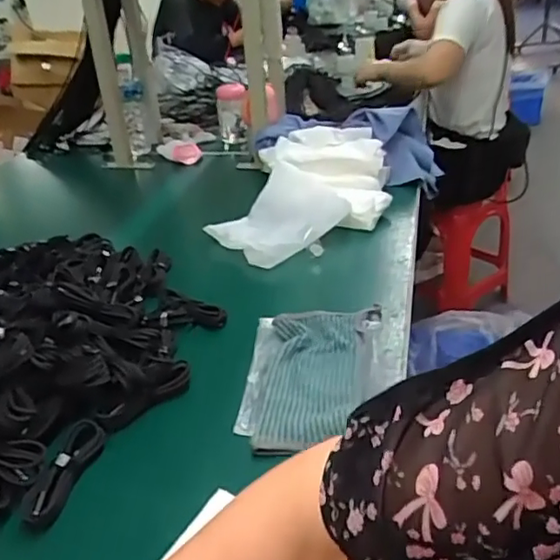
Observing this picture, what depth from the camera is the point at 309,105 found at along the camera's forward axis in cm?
152.2

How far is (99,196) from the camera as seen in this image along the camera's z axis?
142.8 cm

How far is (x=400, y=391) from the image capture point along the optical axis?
29.6cm

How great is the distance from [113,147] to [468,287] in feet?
4.102

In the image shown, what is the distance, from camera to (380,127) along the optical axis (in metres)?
1.066

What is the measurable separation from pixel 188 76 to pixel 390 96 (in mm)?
654

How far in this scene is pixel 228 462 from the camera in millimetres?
641

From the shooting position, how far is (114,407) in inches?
23.67

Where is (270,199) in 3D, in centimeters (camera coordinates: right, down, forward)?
(-1.6, -13.1, 95.8)

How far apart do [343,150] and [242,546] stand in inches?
33.98

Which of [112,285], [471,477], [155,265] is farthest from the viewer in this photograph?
[155,265]

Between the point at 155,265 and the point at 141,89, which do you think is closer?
the point at 155,265

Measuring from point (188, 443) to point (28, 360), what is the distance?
0.186m

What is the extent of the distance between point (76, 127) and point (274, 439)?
1.208 metres

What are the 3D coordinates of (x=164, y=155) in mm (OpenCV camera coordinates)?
(-270, -293, 1382)

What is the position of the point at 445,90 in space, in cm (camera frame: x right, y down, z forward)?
(40.9, -46.9, 145.5)

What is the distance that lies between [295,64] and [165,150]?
2.664 ft

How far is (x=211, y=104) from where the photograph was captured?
5.448 feet

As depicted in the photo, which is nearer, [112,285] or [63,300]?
[63,300]

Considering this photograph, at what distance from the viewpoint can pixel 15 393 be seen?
1.912 ft

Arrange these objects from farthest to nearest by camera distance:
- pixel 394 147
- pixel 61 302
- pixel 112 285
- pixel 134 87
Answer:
pixel 134 87, pixel 394 147, pixel 112 285, pixel 61 302

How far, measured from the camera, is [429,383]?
29.2 cm

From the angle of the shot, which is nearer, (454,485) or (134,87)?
(454,485)
